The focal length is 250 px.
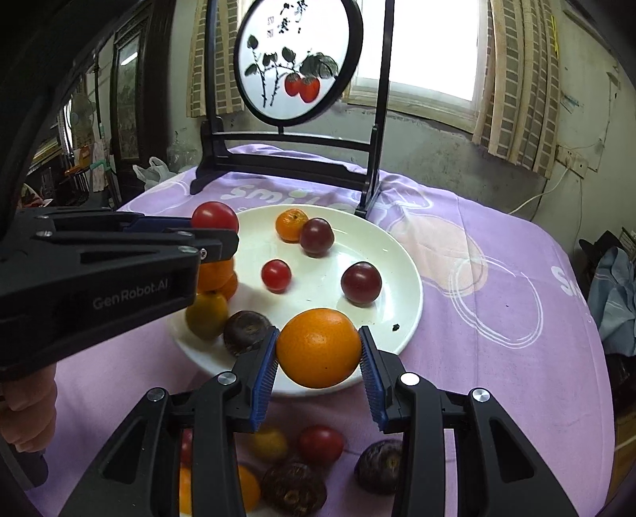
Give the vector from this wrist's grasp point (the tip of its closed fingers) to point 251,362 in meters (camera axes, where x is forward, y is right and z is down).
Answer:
(-0.041, -0.027, -0.001)

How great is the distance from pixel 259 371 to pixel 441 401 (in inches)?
2.58

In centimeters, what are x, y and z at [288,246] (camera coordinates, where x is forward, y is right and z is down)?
(30.1, -3.8, -3.0)

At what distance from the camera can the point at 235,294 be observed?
0.240m

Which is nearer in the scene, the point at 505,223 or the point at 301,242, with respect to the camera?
the point at 301,242

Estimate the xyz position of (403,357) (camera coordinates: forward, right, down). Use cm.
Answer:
(19.9, 7.4, 7.6)

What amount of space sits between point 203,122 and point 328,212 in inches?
13.27

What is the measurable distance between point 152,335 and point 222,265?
0.384 ft

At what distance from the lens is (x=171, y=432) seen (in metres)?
0.054

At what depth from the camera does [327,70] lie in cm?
25.5

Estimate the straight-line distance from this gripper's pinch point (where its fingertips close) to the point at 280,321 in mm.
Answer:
97

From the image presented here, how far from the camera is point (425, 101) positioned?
706 millimetres

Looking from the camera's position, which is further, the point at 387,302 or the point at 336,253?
the point at 336,253

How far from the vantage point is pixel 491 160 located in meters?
0.707

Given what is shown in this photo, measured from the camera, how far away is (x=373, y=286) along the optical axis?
21.7 centimetres

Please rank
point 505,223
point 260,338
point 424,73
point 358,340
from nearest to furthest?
point 358,340 < point 260,338 < point 505,223 < point 424,73

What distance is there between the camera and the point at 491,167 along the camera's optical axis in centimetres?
72.4

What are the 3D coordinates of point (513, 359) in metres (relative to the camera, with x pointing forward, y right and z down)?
(0.181, 0.200, 0.091)

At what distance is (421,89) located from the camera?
27.25 inches

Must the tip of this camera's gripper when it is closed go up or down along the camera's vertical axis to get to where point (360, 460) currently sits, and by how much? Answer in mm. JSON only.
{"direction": "down", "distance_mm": 86}

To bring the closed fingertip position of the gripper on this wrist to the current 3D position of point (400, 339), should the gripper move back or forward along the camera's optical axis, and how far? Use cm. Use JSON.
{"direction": "forward", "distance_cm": 4.9}

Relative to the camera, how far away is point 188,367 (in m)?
0.178

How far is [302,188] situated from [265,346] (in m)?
0.376

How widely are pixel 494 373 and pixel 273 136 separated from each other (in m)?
0.465

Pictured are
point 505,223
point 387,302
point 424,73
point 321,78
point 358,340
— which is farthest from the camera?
point 424,73

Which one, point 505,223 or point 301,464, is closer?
point 301,464

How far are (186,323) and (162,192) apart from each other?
0.385 metres
